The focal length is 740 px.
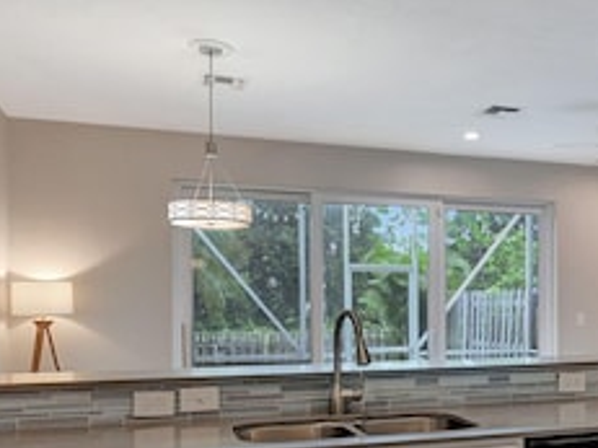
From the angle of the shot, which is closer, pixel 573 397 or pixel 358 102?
pixel 573 397

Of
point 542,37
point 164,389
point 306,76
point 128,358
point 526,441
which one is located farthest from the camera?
point 128,358

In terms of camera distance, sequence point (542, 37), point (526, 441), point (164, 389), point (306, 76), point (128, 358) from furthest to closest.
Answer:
1. point (128, 358)
2. point (306, 76)
3. point (542, 37)
4. point (164, 389)
5. point (526, 441)

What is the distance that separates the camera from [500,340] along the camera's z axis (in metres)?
6.79

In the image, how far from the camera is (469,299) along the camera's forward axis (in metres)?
6.77

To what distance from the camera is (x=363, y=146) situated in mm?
6521

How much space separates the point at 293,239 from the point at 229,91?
173 centimetres

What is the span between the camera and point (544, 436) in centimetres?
216

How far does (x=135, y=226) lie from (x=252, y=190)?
948 millimetres

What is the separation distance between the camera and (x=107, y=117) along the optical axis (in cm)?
593

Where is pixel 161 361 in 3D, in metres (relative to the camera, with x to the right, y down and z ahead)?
(-1.02, 1.10, 6.09)

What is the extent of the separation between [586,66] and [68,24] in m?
2.71

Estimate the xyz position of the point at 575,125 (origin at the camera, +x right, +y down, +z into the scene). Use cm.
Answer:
(211, -75, 543)

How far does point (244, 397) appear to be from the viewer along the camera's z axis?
258 centimetres

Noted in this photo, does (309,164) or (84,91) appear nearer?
(84,91)

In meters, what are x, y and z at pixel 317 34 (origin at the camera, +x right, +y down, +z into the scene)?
(0.13, -0.94, 3.92)

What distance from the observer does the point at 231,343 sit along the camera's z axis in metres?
6.27

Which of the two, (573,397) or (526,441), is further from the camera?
(573,397)

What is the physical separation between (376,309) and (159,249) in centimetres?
187

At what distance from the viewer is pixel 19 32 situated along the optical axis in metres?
4.17

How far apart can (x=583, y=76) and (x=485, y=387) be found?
239cm

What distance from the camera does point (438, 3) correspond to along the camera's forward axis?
11.2ft

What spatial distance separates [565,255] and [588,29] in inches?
145
